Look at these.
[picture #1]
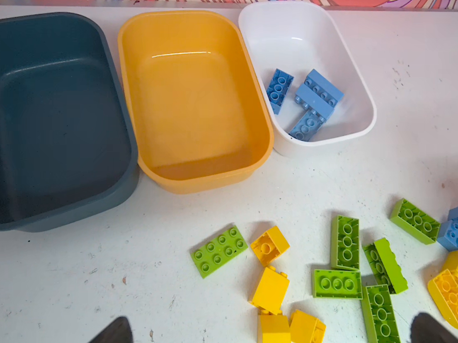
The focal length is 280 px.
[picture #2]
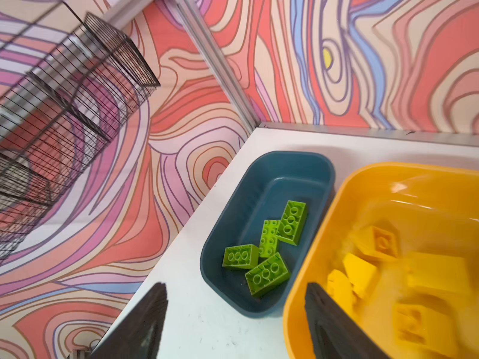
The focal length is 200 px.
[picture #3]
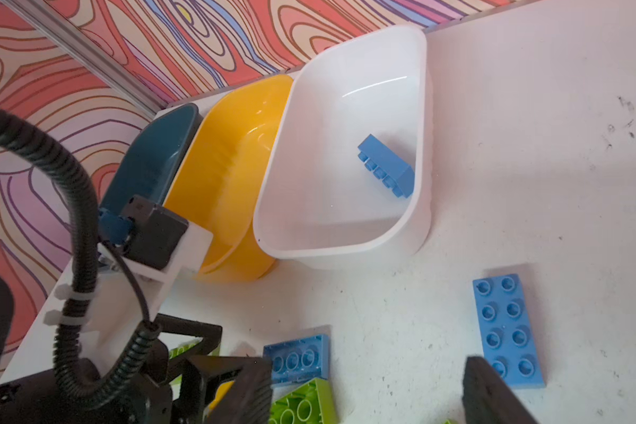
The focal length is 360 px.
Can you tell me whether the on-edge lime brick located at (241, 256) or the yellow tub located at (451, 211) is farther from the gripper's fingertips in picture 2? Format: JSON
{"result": "yellow tub"}
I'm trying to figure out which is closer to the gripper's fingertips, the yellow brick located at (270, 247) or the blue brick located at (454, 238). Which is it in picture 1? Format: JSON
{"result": "yellow brick"}
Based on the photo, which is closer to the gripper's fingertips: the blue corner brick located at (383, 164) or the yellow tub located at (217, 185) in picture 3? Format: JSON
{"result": "blue corner brick"}
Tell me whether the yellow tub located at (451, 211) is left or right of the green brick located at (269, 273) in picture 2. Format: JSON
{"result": "right"}
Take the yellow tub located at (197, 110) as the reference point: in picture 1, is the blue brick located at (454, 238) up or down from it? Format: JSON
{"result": "down"}
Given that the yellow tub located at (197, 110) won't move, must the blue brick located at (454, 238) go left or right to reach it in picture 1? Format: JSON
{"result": "left"}
